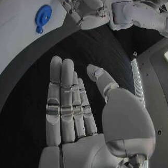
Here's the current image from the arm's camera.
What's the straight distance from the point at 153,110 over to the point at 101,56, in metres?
Close to 1.474 m.

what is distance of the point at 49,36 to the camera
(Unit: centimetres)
About 30.7 cm.

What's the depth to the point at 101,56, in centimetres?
Close to 129.4 cm.

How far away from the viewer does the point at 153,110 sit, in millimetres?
That's 978 mm.

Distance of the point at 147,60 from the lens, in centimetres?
It's roughly 175.3 cm from the lens.

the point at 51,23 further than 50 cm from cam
nope

